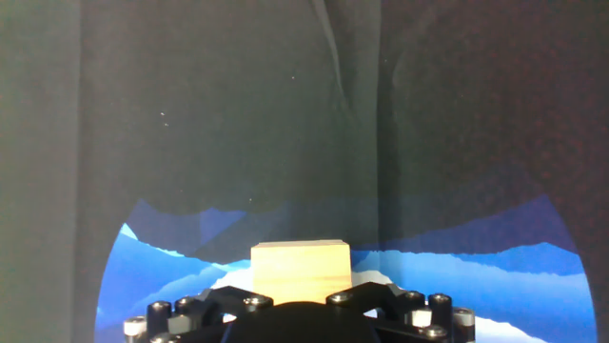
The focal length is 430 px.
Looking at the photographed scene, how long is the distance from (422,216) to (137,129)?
0.23 meters

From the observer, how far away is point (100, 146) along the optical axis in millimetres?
334

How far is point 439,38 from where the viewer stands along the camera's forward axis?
343 millimetres

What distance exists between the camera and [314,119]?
13.22 inches

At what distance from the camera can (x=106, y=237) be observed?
1.069ft

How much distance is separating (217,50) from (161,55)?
0.146 feet

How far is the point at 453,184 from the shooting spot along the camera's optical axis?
32.9 centimetres

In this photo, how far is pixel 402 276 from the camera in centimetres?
32.2

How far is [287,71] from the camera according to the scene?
340 millimetres

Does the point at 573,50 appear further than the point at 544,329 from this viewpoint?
Yes

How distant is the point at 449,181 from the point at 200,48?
0.22m

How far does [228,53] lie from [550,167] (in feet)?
0.87

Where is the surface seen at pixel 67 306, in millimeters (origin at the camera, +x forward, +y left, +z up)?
(320, 178, -103)

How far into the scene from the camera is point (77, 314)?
1.048 ft

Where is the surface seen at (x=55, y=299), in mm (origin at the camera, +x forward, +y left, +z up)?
(320, 187, -98)

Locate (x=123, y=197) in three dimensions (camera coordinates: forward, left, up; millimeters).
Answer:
(329, 141, -23)

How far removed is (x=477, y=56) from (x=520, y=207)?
12.1 centimetres

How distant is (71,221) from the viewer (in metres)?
0.33

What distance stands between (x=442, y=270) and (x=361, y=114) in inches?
5.22
